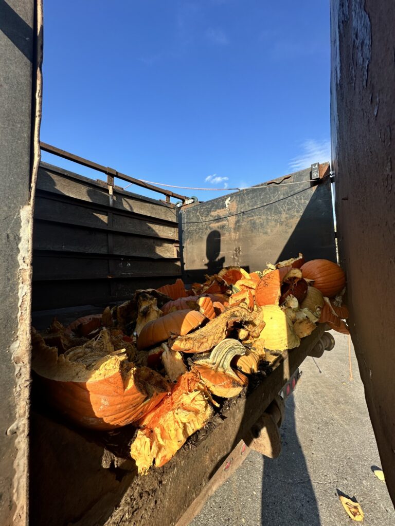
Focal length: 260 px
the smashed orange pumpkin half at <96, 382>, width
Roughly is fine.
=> I'd put it at 0.36 metres.
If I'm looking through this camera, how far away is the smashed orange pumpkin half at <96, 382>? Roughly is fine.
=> Roughly 0.68 metres.
